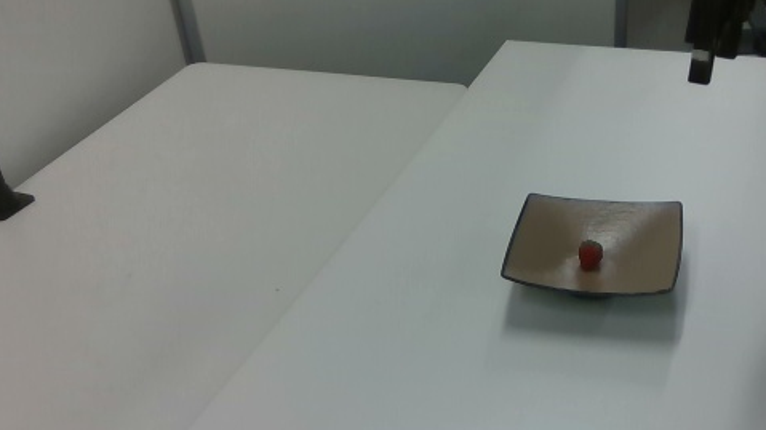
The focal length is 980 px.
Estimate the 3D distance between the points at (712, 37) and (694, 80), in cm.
5.9
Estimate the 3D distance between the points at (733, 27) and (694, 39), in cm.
11.8
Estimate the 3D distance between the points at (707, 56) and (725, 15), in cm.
4.2
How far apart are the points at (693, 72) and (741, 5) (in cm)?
10.1
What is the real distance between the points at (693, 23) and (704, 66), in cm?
4.9
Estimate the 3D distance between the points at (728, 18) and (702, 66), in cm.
5.0
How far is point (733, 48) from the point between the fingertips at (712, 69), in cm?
4.6
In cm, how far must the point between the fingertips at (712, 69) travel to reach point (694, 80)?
4.9
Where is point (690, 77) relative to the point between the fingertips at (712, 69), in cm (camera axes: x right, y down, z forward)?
-3.2, 1.6, -3.5
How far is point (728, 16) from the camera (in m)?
0.947
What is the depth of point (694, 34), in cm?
94.0
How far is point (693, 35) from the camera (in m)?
0.939
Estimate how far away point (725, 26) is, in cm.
95.0
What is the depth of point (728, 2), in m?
0.948
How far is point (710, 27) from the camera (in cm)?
92.6
